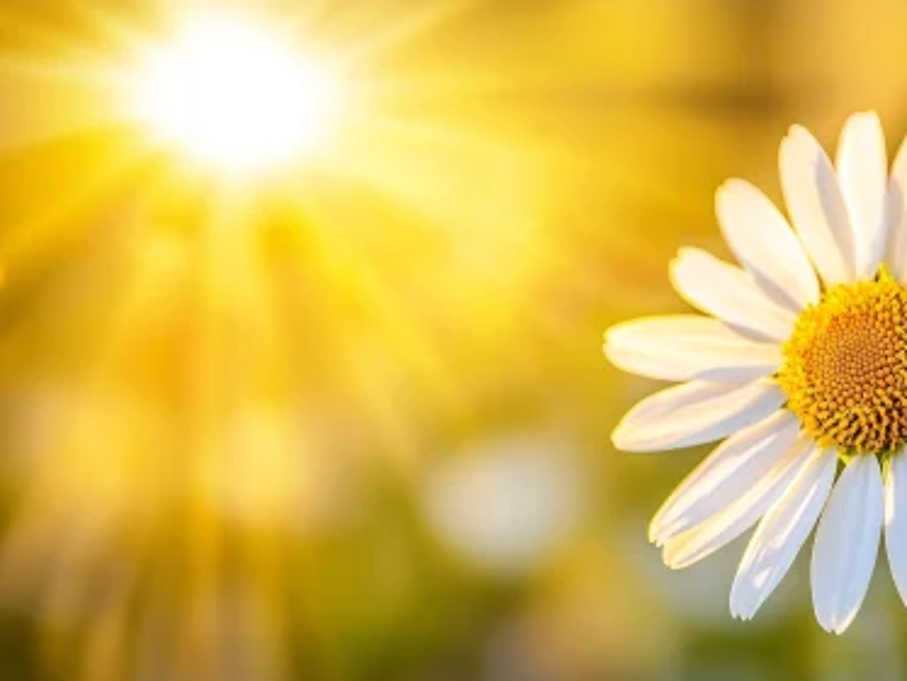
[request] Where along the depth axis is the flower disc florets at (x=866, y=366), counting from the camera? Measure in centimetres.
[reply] 19.3
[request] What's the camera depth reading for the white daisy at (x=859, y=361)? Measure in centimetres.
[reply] 19.5
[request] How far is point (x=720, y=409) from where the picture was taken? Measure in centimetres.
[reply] 19.7
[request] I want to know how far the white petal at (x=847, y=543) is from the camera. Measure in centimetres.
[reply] 18.8
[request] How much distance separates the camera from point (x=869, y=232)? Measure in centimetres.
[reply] 19.1
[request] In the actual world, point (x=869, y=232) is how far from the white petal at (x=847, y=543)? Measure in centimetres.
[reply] 2.7
